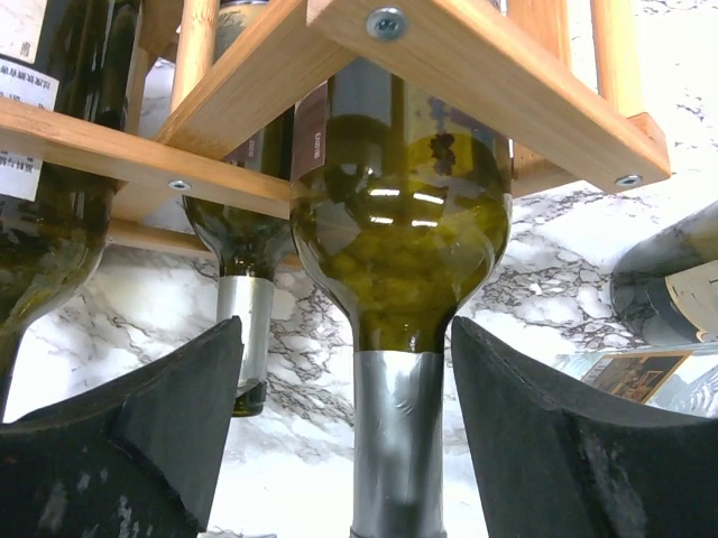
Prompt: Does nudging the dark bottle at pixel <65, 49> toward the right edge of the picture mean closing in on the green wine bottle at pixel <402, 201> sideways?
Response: Yes

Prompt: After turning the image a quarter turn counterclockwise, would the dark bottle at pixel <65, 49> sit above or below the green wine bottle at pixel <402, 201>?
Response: Below

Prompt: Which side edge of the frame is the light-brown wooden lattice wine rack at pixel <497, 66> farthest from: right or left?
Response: Left

